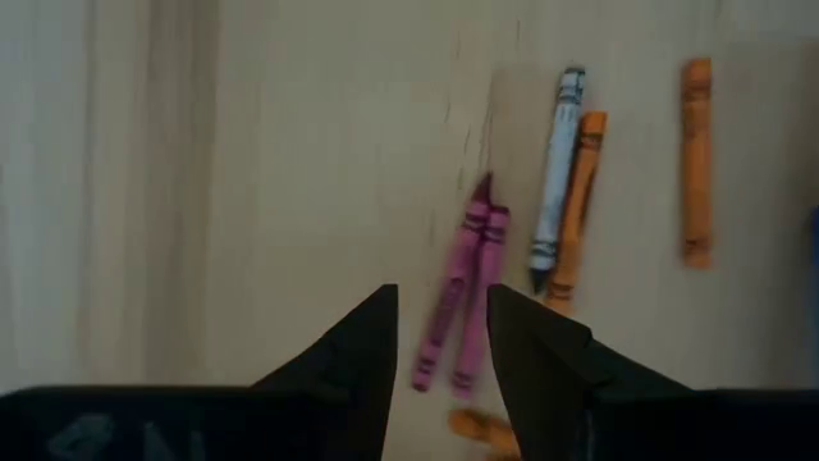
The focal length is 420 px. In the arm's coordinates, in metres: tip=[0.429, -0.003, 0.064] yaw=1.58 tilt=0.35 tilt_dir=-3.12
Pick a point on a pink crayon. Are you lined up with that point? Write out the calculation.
Pink crayon: pixel (462, 256)
Spot straight below the gripper: (438, 281)
Error right in the image ≈ 0.009 m
Error up in the image ≈ 0.010 m
Image right, in the arm's axes = (cos(yaw), sin(yaw)) = (cos(1.58), sin(1.58)) = (-0.009, 1.000)
Image up, in the arm's axes = (-sin(yaw), cos(yaw)) = (-1.000, -0.009)
Move = error right × image right + error up × image up = 0.009 × (-0.009, 1.000) + 0.010 × (-1.000, -0.009) = (-0.010, 0.009) m
Goal = tip + move = (0.429, -0.003) + (-0.010, 0.009) = (0.419, 0.006) m
Length of the move = √((-0.010)² + 0.009²) = 0.013 m
Lined up (within 0.02 m)? 0.013 < 0.02, so yes
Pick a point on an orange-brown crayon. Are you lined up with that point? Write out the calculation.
Orange-brown crayon: pixel (698, 236)
Spot straight below the gripper: (438, 281)
Error right in the image ≈ 0.103 m
Error up in the image ≈ 0.018 m
Image right, in the arm's axes = (cos(yaw), sin(yaw)) = (cos(1.58), sin(1.58)) = (-0.009, 1.000)
Image up, in the arm's axes = (-sin(yaw), cos(yaw)) = (-1.000, -0.009)
Move = error right × image right + error up × image up = 0.103 × (-0.009, 1.000) + 0.018 × (-1.000, -0.009) = (-0.019, 0.103) m
Goal = tip + move = (0.429, -0.003) + (-0.019, 0.103) = (0.410, 0.100) m
Length of the move = √((-0.019)² + 0.103²) = 0.105 m
Lined up (within 0.02 m)? 0.105 ≥ 0.02, so no
